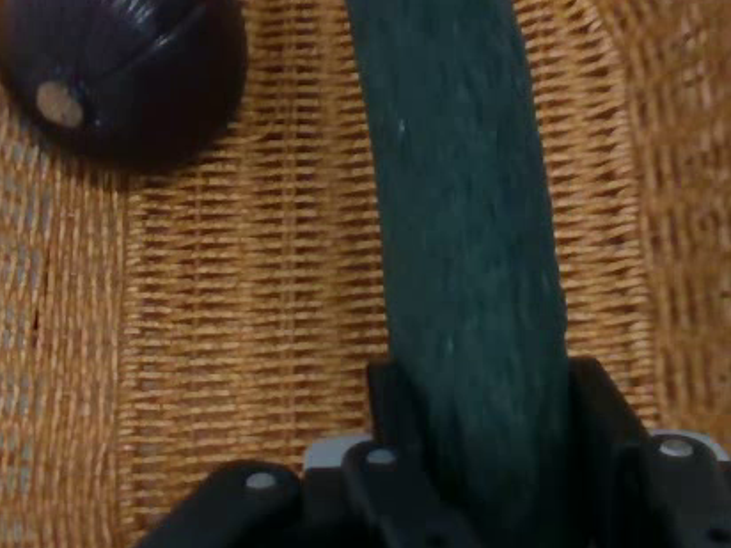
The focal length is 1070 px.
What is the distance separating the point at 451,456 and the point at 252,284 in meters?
0.163

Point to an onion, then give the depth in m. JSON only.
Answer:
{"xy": [117, 41], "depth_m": 0.284}

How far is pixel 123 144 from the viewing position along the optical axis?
305 millimetres

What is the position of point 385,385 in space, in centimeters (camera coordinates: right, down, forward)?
(0.3, 1.9, 17.7)

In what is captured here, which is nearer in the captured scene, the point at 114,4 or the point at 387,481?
the point at 387,481

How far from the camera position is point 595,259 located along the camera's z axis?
30.9cm

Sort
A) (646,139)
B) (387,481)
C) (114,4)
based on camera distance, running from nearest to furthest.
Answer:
(387,481)
(114,4)
(646,139)

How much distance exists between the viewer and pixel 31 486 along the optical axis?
29.9cm

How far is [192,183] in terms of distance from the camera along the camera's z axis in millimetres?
336

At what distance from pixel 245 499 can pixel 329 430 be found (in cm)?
17.1

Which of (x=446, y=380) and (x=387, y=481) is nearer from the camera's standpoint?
(x=387, y=481)

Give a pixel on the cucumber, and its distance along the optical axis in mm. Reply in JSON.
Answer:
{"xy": [453, 211], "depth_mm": 176}

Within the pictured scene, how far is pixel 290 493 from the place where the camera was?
0.466 feet

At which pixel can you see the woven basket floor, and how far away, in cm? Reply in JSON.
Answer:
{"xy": [222, 337], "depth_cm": 32.2}

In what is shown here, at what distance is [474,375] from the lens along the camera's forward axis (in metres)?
0.172

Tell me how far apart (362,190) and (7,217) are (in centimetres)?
10.7

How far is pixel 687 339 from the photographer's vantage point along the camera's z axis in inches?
11.50

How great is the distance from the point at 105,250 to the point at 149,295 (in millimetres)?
20

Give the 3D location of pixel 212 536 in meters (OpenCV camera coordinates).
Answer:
(-0.019, 0.032, 0.130)

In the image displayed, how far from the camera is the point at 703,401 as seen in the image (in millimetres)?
287
